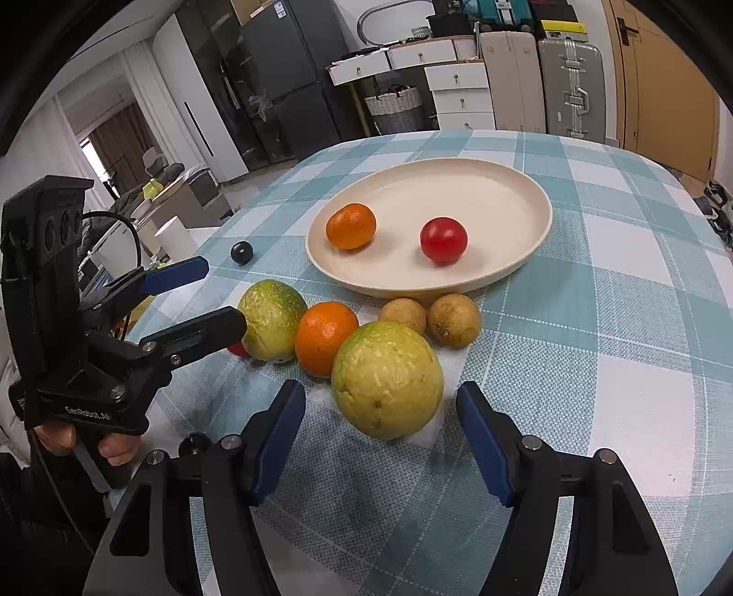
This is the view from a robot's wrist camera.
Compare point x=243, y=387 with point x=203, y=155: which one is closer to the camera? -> Point x=243, y=387.
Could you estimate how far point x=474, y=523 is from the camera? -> 3.7 inches.
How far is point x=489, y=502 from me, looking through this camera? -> 3.9 inches.
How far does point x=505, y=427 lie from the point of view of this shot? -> 3.2 inches.
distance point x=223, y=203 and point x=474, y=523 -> 78.7 inches.
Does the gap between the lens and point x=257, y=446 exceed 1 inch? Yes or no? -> Yes.
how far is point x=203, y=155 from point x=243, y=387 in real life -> 149.8 inches.
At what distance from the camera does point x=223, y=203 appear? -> 61.0 inches.
